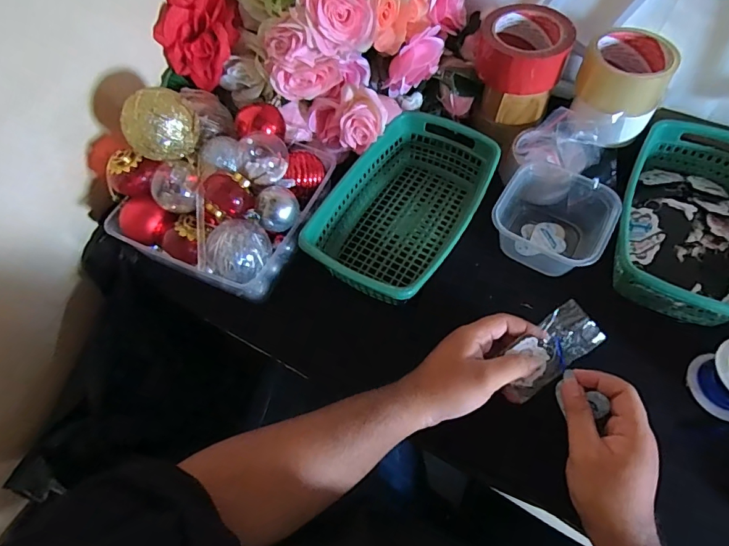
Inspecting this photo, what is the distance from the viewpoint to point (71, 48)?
1.544 feet

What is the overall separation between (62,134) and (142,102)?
0.118m

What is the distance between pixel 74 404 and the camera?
614 mm

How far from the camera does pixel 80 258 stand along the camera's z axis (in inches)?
22.83

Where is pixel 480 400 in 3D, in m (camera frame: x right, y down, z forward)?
(0.101, 0.110, 0.385)

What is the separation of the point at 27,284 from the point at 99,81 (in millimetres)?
256

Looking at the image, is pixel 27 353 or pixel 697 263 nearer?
pixel 697 263

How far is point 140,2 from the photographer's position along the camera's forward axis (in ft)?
1.655

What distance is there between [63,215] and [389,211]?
1.269ft

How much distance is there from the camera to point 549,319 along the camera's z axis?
0.410 meters

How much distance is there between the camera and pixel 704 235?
19.61 inches

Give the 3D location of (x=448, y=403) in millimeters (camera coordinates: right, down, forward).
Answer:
(71, 110, 377)

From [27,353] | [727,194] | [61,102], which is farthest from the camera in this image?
[27,353]

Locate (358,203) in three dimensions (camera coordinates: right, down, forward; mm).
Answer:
(-7, -88, 562)

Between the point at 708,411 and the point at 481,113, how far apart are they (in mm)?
420

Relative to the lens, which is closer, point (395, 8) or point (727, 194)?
point (395, 8)

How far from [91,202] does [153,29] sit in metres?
0.219

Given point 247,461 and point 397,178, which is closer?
point 247,461

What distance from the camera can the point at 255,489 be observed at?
13.69 inches

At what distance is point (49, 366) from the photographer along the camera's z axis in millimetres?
618

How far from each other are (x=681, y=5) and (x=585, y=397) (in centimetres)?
44.9

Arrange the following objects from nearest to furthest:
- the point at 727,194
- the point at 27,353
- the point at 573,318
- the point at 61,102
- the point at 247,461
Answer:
the point at 247,461, the point at 573,318, the point at 61,102, the point at 727,194, the point at 27,353

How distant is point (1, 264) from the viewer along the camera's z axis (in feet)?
1.679
